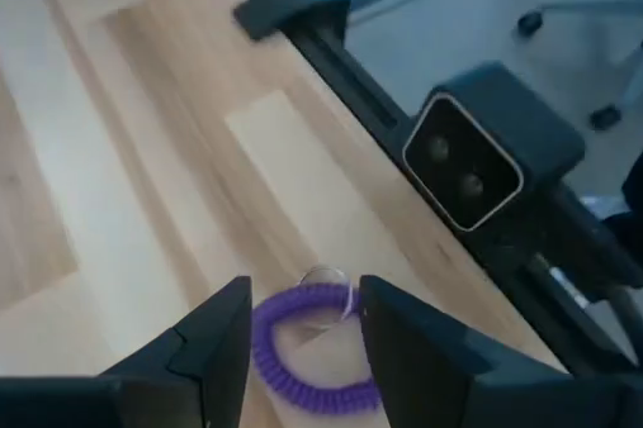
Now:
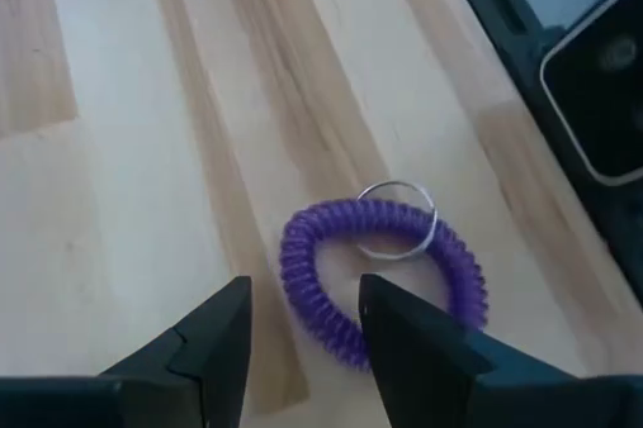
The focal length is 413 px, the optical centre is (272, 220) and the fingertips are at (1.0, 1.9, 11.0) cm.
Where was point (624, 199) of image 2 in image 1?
[489, 237]
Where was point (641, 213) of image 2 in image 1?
[500, 244]
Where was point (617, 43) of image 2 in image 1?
[437, 141]
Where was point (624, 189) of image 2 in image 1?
[481, 232]
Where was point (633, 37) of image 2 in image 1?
[443, 137]
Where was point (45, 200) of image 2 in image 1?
[67, 337]
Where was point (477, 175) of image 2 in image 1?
[381, 244]
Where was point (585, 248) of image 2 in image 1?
[472, 282]
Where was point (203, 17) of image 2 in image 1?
[155, 165]
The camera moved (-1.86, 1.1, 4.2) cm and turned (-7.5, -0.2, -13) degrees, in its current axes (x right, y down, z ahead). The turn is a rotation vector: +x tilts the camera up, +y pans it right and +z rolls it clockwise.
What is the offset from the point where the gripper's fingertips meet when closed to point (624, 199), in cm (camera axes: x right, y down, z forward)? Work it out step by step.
Same point in image 1: (489, 237)
Lens distortion: small
With the camera's turn undone = (489, 237) rotated by (7.5, 0.2, 13) degrees = (487, 232)
Parallax in x = 487 - 624 = -137 px
Pixels from centre = 487 - 272 = 215 px
Depth = (focal length × move right - pixels from centre × move ahead) / parallax = (413 × (-1.86) - 215 × 4.2) / (-137) = (-768.18 - 903) / (-137) = -1671.18 / (-137) = 12.2 cm
Right of the camera ≈ 10.6 cm
Down from the camera ≈ -0.6 cm
Offset = (right, down, depth) - fingertips = (10.6, -0.6, 12.2) - (1.0, 1.9, 11.0) = (9.6, -2.5, 1.2) cm
Between the fingers? no
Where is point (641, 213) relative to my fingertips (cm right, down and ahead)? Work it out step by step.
Same point in image 1: (500, 244)
Lens distortion: small
With the camera's turn undone = (500, 244) rotated by (7.5, 0.2, 13) degrees = (495, 241)
Parallax in x = 495 - 641 = -146 px
Pixels from centre = 495 - 272 = 223 px
Depth = (focal length × move right - pixels from centre × move ahead) / parallax = (413 × (-1.86) - 223 × 4.2) / (-146) = (-768.18 - 936.6) / (-146) = -1704.78 / (-146) = 11.7 cm
Right of the camera = (x - centre x) × depth / focal length = (641 - 272) × 11.7 / 413 = 10.5 cm
Down from the camera = (y - centre y) × depth / focal length = (213 - 220) × 11.7 / 413 = -0.2 cm
Offset = (right, down, depth) - fingertips = (10.5, -0.2, 11.7) - (1.0, 1.9, 11.0) = (9.5, -2.1, 0.7) cm
Between the fingers? no
